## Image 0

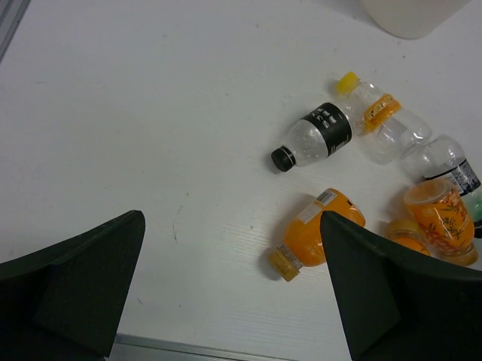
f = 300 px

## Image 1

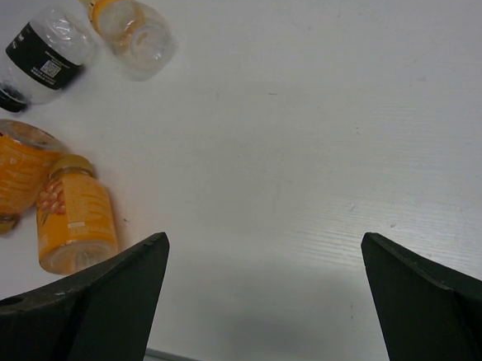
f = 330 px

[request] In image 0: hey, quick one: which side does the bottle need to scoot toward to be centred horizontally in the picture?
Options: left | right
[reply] left
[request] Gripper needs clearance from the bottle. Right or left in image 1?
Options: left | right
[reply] right
